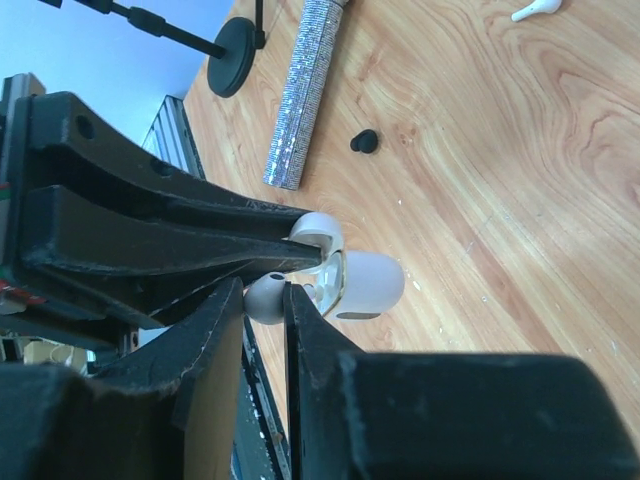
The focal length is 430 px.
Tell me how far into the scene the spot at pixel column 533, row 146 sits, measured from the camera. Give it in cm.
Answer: 29.0 cm
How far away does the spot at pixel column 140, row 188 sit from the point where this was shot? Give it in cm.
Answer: 14.3 cm
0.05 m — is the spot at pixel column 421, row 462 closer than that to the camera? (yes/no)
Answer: yes
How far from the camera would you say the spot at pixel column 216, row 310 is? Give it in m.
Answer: 0.108 m
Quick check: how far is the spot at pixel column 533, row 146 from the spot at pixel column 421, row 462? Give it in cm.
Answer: 30.0 cm
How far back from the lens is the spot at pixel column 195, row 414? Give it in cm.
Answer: 6.2 cm
